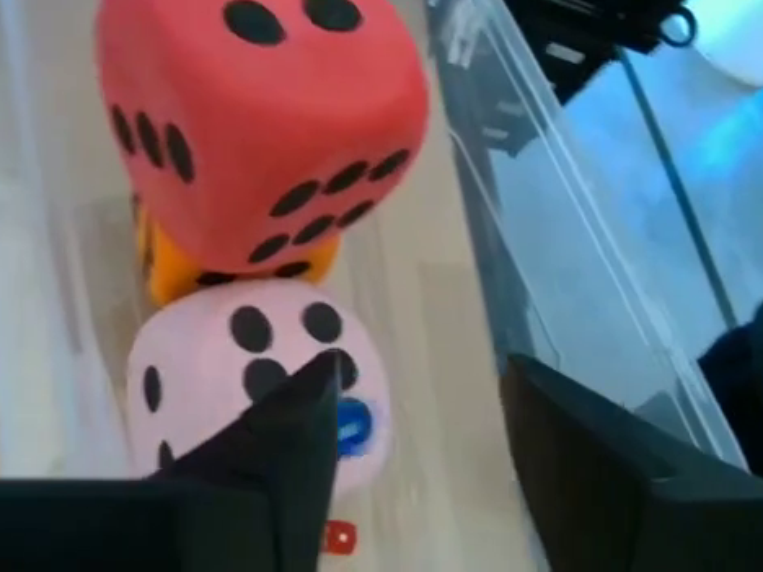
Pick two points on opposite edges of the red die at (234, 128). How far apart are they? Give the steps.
Physical size ≈ 10.0 cm
Endpoints: (114, 128), (424, 128)
Apparent size = 424 - 114 = 310 px
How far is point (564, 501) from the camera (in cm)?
7.8
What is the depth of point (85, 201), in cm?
27.7
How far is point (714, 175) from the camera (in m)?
2.12
